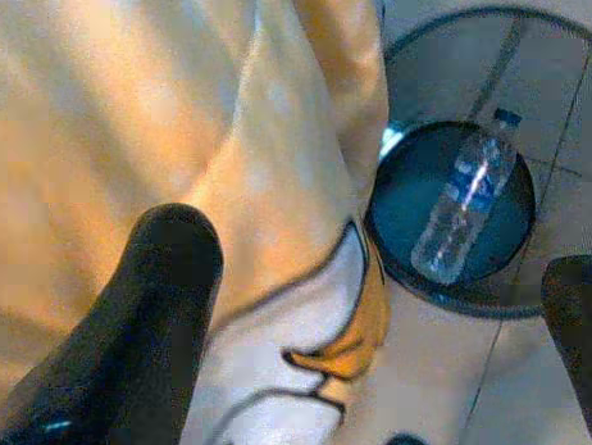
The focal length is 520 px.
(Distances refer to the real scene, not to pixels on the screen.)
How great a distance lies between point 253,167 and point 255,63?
1.22 inches

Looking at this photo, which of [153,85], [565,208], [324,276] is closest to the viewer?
[153,85]

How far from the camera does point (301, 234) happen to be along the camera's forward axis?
18.8 centimetres

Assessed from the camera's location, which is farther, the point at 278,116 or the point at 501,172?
the point at 501,172

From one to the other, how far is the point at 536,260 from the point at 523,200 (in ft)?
0.24

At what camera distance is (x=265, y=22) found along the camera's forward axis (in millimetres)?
162

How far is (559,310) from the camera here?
0.317ft

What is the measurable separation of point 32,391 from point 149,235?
35 mm

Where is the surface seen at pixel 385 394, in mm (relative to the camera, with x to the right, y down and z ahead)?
(109, 210, 629)

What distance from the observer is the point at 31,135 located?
0.13 m

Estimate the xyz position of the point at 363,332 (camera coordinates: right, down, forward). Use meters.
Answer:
(0.032, 0.053, 0.247)

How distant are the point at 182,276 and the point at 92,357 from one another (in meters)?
0.02

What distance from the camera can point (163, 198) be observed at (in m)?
0.15

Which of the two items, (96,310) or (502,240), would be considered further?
(502,240)

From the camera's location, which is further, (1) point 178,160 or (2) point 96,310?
(1) point 178,160

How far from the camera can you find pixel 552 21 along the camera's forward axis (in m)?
0.40

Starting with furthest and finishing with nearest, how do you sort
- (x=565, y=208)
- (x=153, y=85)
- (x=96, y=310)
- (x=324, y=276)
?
(x=565, y=208)
(x=324, y=276)
(x=153, y=85)
(x=96, y=310)

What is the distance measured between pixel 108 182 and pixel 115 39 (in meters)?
0.04

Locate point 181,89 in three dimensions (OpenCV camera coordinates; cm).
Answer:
(-3.1, -3.6, 14.5)

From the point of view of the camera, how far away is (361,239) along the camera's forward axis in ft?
0.70

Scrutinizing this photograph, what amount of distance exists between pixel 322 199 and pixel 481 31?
333mm

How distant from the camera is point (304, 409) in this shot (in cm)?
25.5

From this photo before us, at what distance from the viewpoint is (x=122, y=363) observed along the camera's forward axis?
2.64 inches
